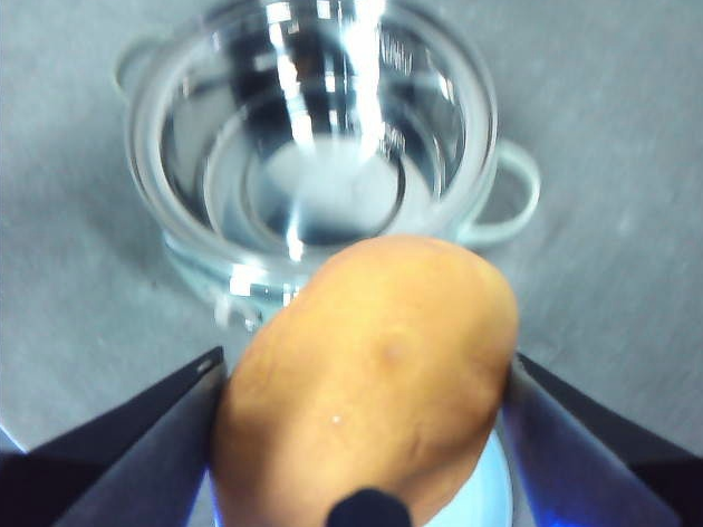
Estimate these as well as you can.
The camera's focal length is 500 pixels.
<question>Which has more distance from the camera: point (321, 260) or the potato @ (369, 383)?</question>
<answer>point (321, 260)</answer>
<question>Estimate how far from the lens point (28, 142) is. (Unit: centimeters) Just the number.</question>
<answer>48.4</answer>
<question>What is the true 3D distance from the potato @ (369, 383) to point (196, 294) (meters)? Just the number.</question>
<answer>0.347</answer>
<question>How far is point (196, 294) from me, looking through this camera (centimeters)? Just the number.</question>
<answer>42.6</answer>
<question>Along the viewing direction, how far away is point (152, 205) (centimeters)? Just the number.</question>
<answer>30.7</answer>
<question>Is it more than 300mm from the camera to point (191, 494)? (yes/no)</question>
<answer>no</answer>
